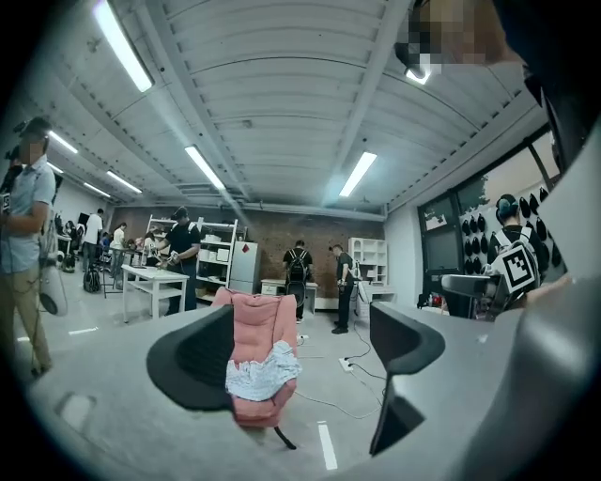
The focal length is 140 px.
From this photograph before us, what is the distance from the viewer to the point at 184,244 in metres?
1.694

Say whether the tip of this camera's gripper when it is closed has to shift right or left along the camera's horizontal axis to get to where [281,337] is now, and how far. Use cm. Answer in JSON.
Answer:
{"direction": "left", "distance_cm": 15.0}

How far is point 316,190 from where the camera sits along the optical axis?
10.561 ft

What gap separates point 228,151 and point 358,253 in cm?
348.1

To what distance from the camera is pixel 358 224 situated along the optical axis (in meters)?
3.808

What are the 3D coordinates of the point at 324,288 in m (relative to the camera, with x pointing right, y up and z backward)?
(0.536, -1.333, -3.395)

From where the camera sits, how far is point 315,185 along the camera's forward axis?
3044 mm

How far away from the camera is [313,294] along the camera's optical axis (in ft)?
10.153

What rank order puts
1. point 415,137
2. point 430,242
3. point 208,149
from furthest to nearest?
point 430,242 > point 208,149 > point 415,137

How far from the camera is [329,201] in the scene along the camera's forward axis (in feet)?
11.868

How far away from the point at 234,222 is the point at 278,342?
2941 millimetres

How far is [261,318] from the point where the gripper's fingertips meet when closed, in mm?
1072

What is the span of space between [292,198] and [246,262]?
2.000 m

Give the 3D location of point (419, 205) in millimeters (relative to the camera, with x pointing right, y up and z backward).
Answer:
(2681, 699, -2703)

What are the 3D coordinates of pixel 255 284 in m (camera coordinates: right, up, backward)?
(-1.072, -1.110, -3.053)

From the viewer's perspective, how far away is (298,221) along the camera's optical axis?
12.416ft

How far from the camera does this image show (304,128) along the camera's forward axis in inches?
65.56

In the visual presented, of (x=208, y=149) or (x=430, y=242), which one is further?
(x=430, y=242)

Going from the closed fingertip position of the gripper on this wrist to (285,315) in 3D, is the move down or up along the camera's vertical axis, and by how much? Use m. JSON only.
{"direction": "down", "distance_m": 0.525}

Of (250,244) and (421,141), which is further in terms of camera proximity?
(250,244)

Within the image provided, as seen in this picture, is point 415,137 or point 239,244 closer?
point 415,137

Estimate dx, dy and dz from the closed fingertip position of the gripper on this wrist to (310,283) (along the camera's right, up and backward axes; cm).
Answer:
(16.6, -106.6, -311.6)

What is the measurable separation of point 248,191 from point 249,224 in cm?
88.6

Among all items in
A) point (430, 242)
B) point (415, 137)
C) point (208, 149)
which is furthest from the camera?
point (430, 242)

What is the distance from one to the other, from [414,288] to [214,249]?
462.7 cm

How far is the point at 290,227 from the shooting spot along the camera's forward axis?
3740mm

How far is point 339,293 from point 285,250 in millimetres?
1765
